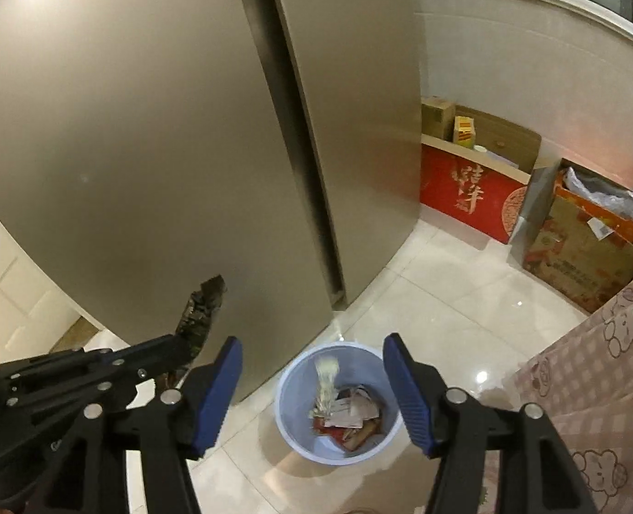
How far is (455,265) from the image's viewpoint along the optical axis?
925 millimetres

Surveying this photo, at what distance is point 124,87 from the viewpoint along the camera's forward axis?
0.21 m

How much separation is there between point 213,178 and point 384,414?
2.035 ft

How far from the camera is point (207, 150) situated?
0.33 m

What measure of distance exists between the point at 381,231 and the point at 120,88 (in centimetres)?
74.0

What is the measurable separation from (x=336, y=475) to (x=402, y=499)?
183 mm

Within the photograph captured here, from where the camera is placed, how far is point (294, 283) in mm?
615

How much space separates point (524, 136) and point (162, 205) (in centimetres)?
112.7

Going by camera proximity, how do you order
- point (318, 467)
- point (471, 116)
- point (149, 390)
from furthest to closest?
point (471, 116) → point (149, 390) → point (318, 467)

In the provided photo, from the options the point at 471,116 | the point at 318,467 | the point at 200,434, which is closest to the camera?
the point at 200,434

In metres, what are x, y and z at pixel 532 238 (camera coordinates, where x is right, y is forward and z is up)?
(0.893, 0.921, 0.088)

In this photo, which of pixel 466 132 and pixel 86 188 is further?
pixel 466 132

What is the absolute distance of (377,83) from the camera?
1.660 ft

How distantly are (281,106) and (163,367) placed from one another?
415 millimetres

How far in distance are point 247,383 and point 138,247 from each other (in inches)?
19.86

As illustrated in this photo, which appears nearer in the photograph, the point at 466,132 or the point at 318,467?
the point at 318,467

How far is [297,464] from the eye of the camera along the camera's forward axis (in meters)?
0.59

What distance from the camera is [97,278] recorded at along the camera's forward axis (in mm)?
287

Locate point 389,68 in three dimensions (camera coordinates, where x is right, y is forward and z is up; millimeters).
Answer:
(162, 509, 419)

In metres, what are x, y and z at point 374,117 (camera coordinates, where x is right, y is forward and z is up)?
(0.127, 0.552, 0.302)

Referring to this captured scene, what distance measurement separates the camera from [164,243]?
34.6 centimetres

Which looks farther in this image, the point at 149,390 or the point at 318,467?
the point at 149,390

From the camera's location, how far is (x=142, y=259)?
0.33 meters
